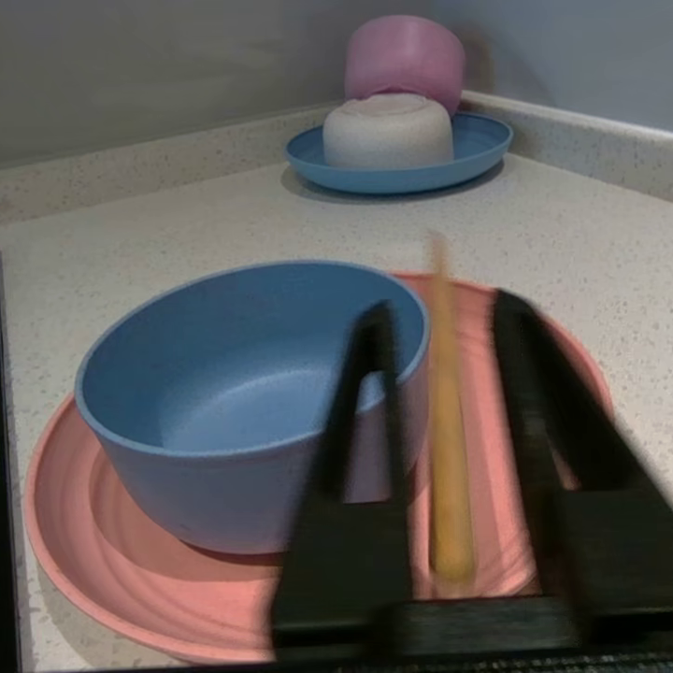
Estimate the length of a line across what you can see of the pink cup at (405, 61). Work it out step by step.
Real span ≈ 10.4 cm
Endpoints: (347, 52), (463, 70)
Span in pixels = √((463 − 347)² + (70 − 52)²) = 117 px
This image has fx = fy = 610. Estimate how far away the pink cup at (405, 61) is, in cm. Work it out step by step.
Depth = focal length × real span ÷ span in pixels = 610 × 10.4 ÷ 117 = 54.2 cm
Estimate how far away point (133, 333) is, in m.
0.215
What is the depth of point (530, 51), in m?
0.524
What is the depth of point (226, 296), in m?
0.241
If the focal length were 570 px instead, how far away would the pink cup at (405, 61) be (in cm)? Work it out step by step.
Depth = focal length × real span ÷ span in pixels = 570 × 10.4 ÷ 117 = 50.7 cm
